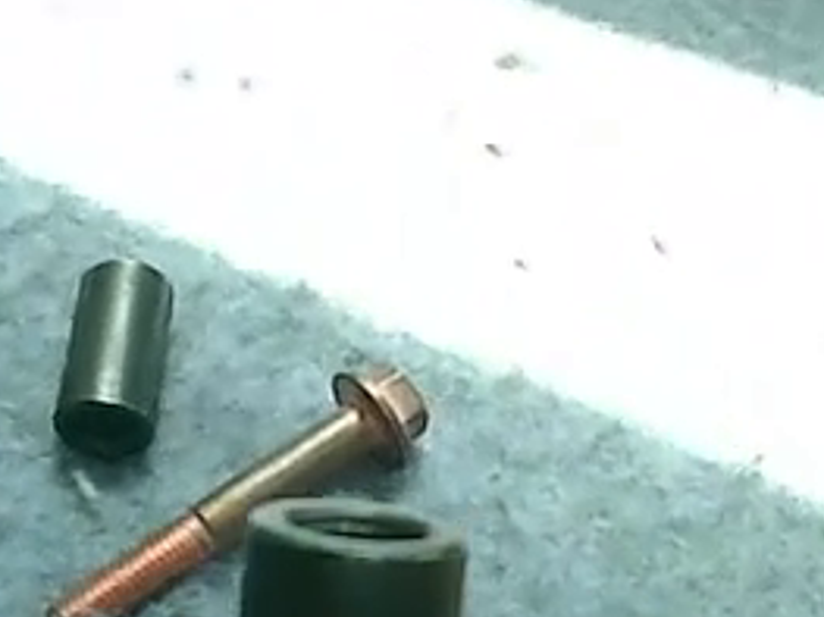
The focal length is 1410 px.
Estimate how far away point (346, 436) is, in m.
0.25
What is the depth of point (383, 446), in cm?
25.5
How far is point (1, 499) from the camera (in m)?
0.25
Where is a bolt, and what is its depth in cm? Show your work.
Location: (377, 421)
Endpoints: (64, 592), (418, 392)
Apparent size = sqrt((418 - 64)^2 + (592 - 392)^2) = 407 px
Physical size: about 7.0 cm
Distance = focal length * physical size / apparent size = 1410 * 7.0 / 407 = 24.3 cm
